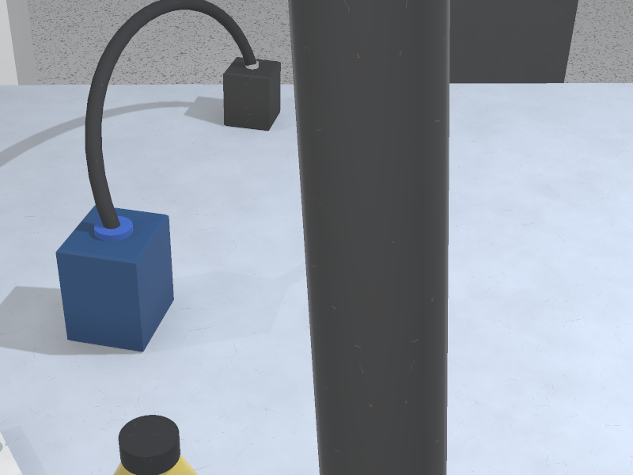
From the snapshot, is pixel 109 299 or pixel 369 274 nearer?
pixel 369 274

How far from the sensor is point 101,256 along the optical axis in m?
0.70

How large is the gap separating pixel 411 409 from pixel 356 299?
4.3 cm

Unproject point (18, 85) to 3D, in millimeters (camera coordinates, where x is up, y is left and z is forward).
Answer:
(187, 367, 1174)

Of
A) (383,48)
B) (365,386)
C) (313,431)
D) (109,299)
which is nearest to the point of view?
(383,48)

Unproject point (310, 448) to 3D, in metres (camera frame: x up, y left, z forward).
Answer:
(-0.145, 0.004, 0.656)

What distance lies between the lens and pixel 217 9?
3.203 ft

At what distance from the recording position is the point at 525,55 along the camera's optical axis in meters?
2.55

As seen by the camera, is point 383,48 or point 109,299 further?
point 109,299

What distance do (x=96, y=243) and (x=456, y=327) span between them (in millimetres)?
295

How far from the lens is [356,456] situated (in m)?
0.30

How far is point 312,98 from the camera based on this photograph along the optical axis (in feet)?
0.83

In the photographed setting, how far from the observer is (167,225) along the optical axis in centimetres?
75.3

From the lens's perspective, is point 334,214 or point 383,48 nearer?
point 383,48

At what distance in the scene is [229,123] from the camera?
108.9 centimetres

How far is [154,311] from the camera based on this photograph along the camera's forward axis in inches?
29.56

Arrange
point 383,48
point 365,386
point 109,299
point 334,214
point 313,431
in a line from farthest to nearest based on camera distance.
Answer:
point 109,299 > point 313,431 > point 365,386 > point 334,214 > point 383,48

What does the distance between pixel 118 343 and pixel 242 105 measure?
1.356 ft

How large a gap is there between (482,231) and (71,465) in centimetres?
45.1

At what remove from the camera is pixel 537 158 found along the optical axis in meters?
1.04

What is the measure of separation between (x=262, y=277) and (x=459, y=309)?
0.17 metres

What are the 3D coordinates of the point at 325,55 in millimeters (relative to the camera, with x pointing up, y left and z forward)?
(46, -2, 244)

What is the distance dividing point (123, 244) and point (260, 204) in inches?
9.78
